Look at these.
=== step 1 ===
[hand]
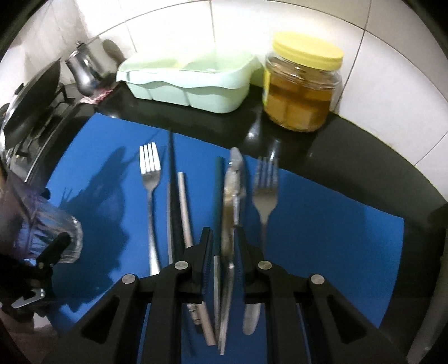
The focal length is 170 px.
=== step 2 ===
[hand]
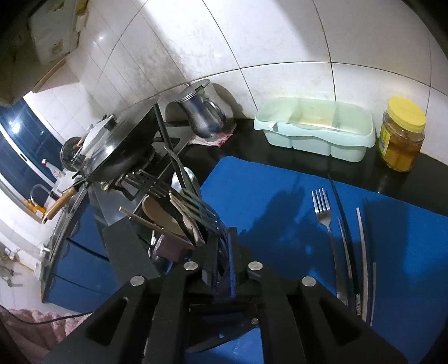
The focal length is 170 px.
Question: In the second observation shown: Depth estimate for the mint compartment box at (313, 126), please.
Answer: About 241 millimetres.

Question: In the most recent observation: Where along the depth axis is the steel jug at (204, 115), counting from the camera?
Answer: About 377 millimetres.

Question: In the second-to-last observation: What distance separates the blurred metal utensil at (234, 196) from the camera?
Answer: About 157 millimetres.

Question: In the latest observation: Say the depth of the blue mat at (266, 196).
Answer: About 287 millimetres.

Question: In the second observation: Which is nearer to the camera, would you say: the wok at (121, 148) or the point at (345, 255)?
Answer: The point at (345, 255).

